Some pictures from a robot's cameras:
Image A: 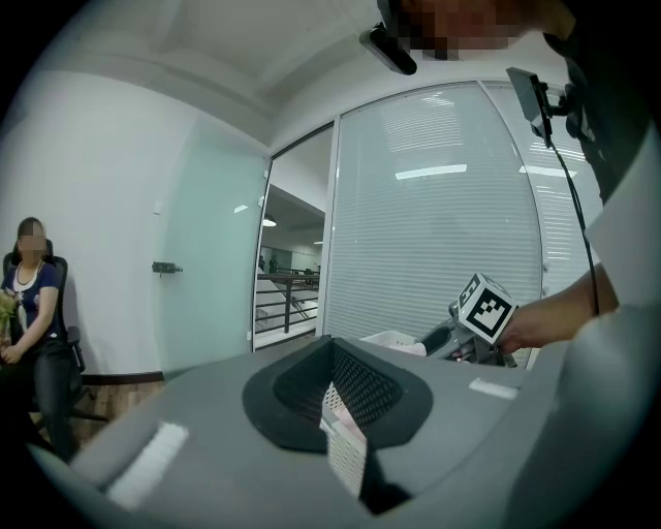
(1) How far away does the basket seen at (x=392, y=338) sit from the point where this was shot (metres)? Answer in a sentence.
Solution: The depth of the basket seen at (x=392, y=338) is 0.45 m.
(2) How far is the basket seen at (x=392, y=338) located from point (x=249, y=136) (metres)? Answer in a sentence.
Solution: From the basket seen at (x=392, y=338) to point (x=249, y=136) it is 2.18 m.
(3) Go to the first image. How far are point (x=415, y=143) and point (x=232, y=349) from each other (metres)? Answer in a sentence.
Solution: Point (x=415, y=143) and point (x=232, y=349) are 2.29 m apart.
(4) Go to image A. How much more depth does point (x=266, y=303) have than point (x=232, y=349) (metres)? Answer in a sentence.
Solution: Measured from the camera, point (x=266, y=303) sits behind point (x=232, y=349) by 0.73 m.
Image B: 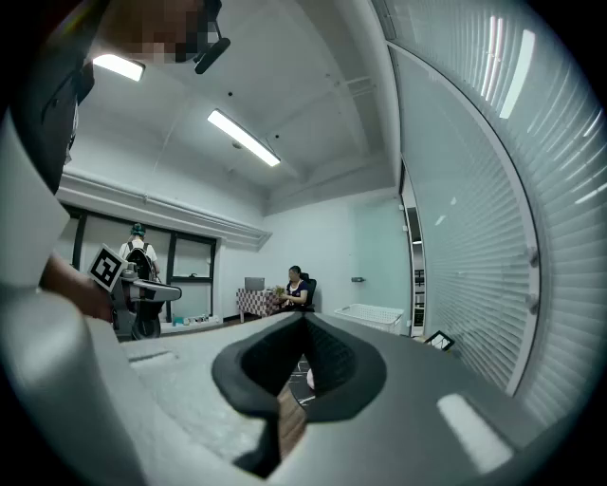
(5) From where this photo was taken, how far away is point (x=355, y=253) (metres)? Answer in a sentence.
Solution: The camera sees point (x=355, y=253) at a depth of 2.35 m.
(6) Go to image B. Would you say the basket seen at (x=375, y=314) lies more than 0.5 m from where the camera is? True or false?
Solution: true
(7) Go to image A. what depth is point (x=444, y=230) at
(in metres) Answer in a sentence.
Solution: The scene depth at point (x=444, y=230) is 0.63 m.
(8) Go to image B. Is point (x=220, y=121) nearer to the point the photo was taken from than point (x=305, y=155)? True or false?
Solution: true
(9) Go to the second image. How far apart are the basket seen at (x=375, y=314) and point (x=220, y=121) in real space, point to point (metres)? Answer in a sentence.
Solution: The distance separating the basket seen at (x=375, y=314) and point (x=220, y=121) is roughly 2.55 m.
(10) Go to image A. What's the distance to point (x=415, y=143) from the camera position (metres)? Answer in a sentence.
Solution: The camera is separated from point (x=415, y=143) by 0.71 m.
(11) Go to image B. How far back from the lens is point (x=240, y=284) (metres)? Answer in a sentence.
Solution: Point (x=240, y=284) has a depth from the camera of 3.21 m.
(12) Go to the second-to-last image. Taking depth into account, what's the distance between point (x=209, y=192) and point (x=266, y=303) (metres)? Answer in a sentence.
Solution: From point (x=209, y=192) to point (x=266, y=303) it is 1.55 m.
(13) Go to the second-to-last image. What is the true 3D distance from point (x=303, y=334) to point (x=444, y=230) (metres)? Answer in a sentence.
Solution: The actual distance between point (x=303, y=334) and point (x=444, y=230) is close to 2.42 m.
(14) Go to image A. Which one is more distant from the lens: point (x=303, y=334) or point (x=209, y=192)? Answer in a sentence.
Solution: Comparing point (x=303, y=334) with point (x=209, y=192), the object at greater depth is point (x=303, y=334).
